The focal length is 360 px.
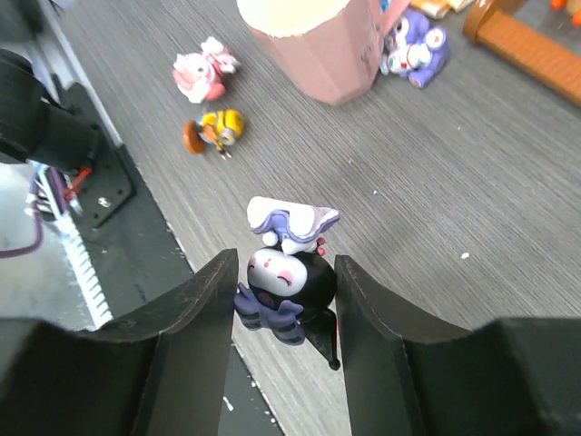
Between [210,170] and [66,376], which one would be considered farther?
[210,170]

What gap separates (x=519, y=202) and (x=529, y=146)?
1.58 inches

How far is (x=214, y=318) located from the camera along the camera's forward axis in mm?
104

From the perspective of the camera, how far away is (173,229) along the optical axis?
35.2 centimetres

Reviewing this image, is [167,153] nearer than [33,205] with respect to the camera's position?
Yes

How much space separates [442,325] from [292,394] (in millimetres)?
236

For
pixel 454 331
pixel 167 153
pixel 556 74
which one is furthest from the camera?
pixel 167 153

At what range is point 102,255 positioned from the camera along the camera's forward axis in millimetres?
378

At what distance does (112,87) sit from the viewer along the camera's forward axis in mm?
430

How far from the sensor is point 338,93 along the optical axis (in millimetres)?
269

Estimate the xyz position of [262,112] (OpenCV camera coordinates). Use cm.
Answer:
(-2.8, -10.0, 33.7)

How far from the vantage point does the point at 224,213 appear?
332mm

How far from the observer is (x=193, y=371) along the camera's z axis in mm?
84

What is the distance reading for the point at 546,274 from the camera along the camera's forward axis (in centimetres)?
22.7

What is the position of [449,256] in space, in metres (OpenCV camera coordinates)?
(0.112, 0.028, 0.252)

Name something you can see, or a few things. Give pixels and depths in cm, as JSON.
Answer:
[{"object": "black-and-purple toy", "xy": [289, 284], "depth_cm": 12.7}, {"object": "yellow toy", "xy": [213, 132], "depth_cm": 31.9}, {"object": "purple-blue toy", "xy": [417, 46], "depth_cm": 25.5}, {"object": "pink mug", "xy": [318, 46], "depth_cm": 21.5}, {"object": "pale pink toy", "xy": [204, 74], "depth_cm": 33.0}]

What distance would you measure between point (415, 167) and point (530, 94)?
0.303 feet

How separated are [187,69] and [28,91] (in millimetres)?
139
